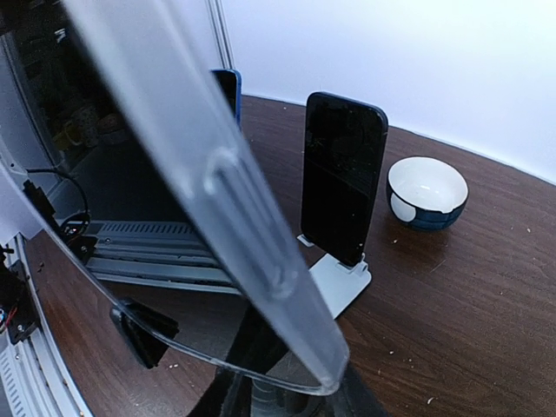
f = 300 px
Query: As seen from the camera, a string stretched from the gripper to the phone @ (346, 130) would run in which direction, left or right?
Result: right
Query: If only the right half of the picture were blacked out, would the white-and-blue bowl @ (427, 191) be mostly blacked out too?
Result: yes
